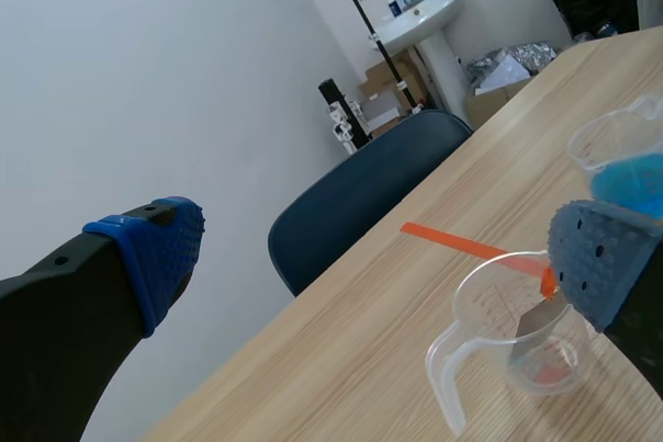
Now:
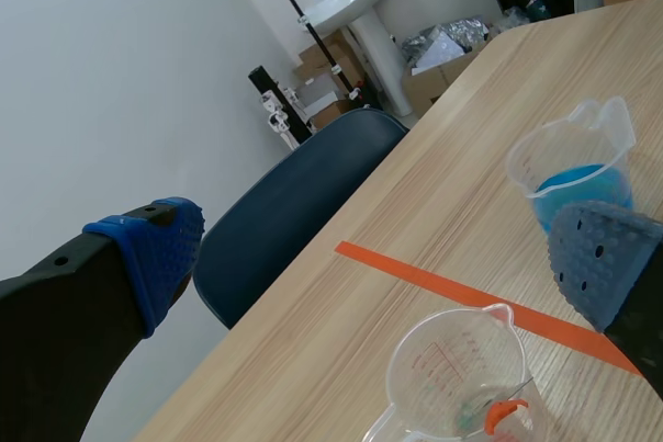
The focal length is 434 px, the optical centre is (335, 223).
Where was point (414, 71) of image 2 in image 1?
[477, 91]
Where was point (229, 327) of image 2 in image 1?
[296, 294]
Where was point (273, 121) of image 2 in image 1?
[338, 130]
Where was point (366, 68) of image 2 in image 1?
[429, 88]
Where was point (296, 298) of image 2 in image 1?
[363, 268]
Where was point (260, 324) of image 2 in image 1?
[329, 288]
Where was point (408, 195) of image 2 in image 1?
[472, 185]
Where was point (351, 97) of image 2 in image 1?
[414, 112]
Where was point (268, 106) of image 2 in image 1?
[334, 116]
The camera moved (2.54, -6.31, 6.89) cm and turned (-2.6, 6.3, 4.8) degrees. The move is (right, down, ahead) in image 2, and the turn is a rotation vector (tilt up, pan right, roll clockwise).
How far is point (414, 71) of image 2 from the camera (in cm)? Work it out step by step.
Match in image 1: (477, 91)
Lens distortion: small
Corrected for the turn = (477, 91) rotated by (2.6, -6.3, -4.8) degrees = (416, 64)
Shift in y = 64 - 71 = -7 px, too small to triangulate
Estimated depth ≈ 236.4 cm
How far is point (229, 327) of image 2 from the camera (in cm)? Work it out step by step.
Match in image 1: (296, 294)
Lens distortion: small
Corrected for the turn = (296, 294) rotated by (2.6, -6.3, -4.8) degrees = (253, 280)
Shift in y = 280 - 327 = -47 px
Pixels from centre = 280 - 223 = 57 px
Depth = (focal length · move down - pixels from centre · move ahead) / shift = (434 · (-6.31) - 57 · 6.89) / (-47) = (-2738.54 - 392.73) / (-47) = -3131.27 / (-47) = 66.6 cm
